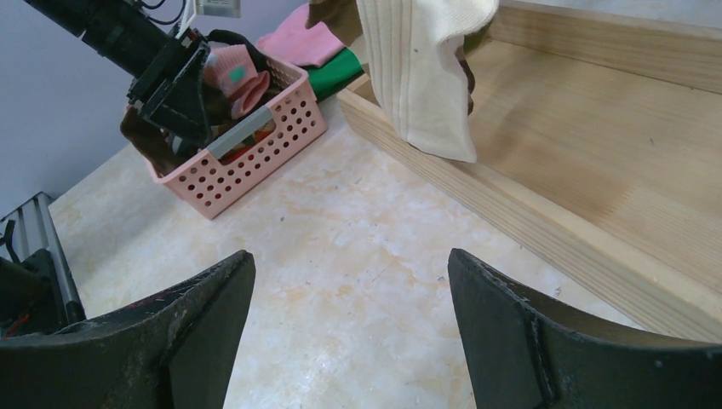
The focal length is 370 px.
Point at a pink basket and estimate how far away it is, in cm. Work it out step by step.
Pixel: (206, 182)
Opposite edges: (179, 197), (309, 82)
Size in the image = √((309 − 179)² + (197 − 82)²) = 174 px
Real size ≈ 19.7 cm
Depth = focal length × real size ÷ size in the image = 370 × 19.7 ÷ 174 = 41.9 cm
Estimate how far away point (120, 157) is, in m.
0.661
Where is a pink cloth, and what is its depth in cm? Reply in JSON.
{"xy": [301, 46], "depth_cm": 59.0}
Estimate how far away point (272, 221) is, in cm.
41.2
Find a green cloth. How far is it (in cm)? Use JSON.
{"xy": [329, 78], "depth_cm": 52.6}
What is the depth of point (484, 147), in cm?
36.7
